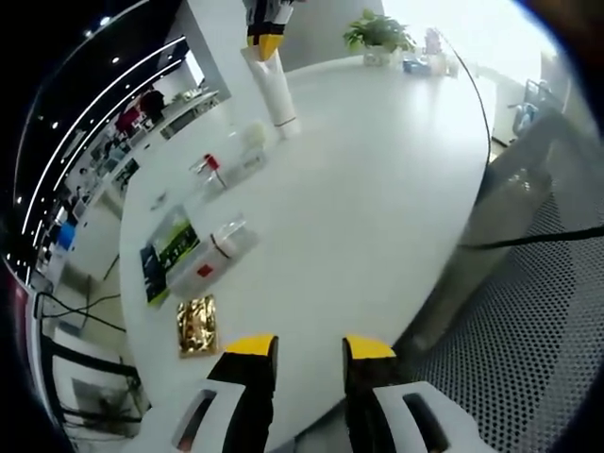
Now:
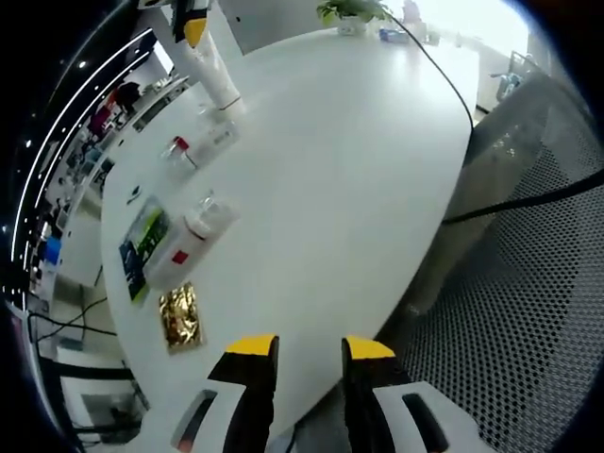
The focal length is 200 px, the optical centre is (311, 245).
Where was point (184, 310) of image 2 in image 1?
[202, 320]
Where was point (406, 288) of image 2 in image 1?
[414, 317]
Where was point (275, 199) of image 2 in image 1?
[299, 227]
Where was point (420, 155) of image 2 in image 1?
[436, 192]
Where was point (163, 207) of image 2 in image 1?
[190, 220]
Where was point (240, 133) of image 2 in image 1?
[269, 160]
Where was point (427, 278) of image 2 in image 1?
[435, 310]
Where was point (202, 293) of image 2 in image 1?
[222, 306]
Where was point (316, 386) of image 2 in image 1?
[321, 402]
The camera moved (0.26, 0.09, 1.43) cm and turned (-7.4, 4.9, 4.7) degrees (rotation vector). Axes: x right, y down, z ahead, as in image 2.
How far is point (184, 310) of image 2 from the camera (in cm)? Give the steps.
Same point in image 1: (202, 320)
Lens distortion: too large to triangulate
Depth ≈ 15.8 cm
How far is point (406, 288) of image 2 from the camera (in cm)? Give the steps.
Same point in image 1: (414, 317)
Lens distortion: too large to triangulate
Depth ≈ 12.9 cm
